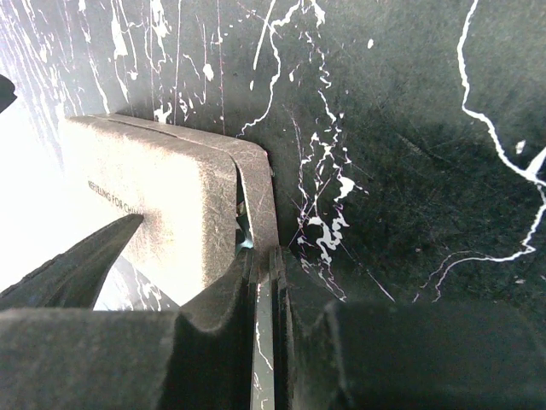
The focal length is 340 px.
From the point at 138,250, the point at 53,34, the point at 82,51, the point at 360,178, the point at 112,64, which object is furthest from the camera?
the point at 53,34

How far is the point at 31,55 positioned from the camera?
315mm

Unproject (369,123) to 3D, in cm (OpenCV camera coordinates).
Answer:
(2.8, -2.5, 9.8)

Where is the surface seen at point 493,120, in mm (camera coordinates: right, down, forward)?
(50, -20, 76)

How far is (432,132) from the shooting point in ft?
0.28

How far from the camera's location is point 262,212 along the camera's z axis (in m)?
0.14

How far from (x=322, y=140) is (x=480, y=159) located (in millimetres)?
48

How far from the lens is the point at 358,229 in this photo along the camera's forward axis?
4.62 inches

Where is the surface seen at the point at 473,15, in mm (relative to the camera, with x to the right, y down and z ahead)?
(42, -41, 71)

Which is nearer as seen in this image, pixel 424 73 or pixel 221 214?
pixel 424 73

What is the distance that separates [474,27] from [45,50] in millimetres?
327

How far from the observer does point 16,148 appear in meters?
0.55

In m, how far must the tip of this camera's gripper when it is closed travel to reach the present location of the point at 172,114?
0.08

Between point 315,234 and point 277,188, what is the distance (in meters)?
0.02

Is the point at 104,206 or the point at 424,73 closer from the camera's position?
the point at 424,73

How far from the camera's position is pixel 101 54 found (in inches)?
8.07

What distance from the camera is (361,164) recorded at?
10.6cm

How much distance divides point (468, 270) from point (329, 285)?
59 mm

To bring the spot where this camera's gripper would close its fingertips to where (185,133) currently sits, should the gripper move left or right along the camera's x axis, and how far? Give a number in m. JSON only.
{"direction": "left", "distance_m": 0.032}

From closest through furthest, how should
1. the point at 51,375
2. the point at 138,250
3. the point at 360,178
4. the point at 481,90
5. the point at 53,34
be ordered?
1. the point at 51,375
2. the point at 481,90
3. the point at 360,178
4. the point at 138,250
5. the point at 53,34

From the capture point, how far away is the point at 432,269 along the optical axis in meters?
0.10

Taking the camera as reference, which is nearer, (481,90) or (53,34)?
(481,90)

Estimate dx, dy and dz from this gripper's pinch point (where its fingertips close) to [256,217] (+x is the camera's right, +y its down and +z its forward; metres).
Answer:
(0.001, -0.013, -0.016)

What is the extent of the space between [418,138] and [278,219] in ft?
0.24

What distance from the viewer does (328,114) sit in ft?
0.35

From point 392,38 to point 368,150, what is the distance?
0.03 meters

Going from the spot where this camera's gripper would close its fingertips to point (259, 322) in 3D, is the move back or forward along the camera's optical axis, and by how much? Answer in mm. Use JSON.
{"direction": "forward", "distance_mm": 50}
